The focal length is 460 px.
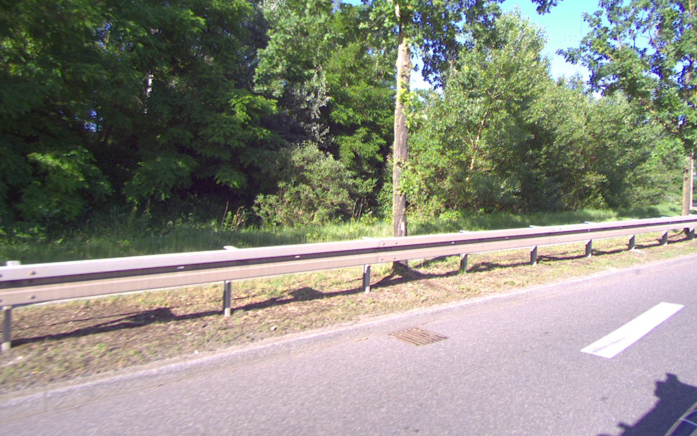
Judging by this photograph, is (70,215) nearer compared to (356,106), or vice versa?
(70,215)

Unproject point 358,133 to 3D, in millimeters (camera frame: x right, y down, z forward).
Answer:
(350, -3036, 17142)

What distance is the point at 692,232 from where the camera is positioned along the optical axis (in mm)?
14073

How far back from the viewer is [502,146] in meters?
19.1

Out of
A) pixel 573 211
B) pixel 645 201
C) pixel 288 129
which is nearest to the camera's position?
pixel 288 129

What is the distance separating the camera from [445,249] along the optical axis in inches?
263

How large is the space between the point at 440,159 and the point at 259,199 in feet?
26.8

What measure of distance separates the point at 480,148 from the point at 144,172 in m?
13.5

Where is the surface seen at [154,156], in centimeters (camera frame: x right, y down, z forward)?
(-552, -167, 1284)

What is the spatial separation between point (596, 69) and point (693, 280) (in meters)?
6.09

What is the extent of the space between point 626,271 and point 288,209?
8939 millimetres

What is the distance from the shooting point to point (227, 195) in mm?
16456

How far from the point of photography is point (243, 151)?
44.5 feet

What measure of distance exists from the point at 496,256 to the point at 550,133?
12649mm

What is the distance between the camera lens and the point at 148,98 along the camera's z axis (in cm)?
1188

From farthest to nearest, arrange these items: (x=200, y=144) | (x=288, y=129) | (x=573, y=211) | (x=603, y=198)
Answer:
(x=603, y=198), (x=573, y=211), (x=288, y=129), (x=200, y=144)

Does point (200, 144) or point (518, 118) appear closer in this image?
point (200, 144)

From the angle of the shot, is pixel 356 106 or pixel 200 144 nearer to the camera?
pixel 200 144

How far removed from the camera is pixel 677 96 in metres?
13.0

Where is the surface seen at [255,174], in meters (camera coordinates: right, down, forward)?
(-2.91, -1.30, 14.28)

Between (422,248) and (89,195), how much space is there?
10.6m

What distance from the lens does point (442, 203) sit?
18.9 m

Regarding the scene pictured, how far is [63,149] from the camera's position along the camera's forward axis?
1157 centimetres
